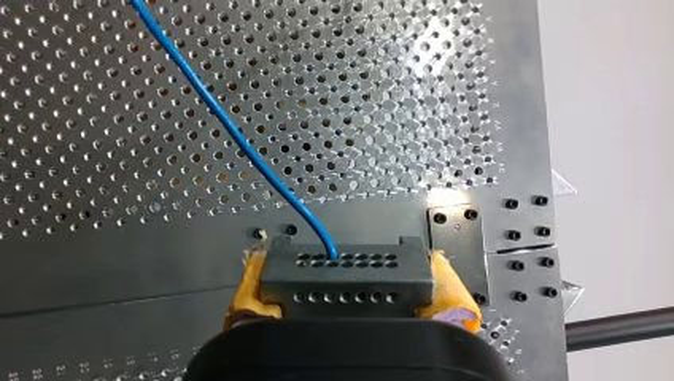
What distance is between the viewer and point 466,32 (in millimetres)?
449

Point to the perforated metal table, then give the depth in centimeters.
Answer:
[414,96], 44.6 centimeters

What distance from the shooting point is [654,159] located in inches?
20.35

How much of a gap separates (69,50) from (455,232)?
0.379 meters

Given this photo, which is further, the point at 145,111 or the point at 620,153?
the point at 620,153

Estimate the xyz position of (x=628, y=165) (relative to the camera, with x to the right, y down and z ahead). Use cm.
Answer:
(30.8, -4.1, 51.2)

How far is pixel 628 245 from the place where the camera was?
0.518 m

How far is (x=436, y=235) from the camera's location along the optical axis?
1.482 ft

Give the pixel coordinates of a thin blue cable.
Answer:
[244,143]

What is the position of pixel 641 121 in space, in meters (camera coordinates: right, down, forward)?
(0.323, -0.088, 0.514)

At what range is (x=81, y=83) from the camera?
415 millimetres

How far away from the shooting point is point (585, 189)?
508 mm

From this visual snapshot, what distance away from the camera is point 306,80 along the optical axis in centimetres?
43.5

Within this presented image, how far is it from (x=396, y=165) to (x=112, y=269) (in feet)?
0.895

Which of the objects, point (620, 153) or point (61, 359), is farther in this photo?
point (620, 153)

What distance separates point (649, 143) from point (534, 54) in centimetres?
17.7

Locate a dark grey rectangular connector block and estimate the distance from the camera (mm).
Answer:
[345,269], 115 mm

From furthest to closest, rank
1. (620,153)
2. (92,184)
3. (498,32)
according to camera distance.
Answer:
(620,153)
(498,32)
(92,184)

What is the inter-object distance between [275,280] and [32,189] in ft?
1.298

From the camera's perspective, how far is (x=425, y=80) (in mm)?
447
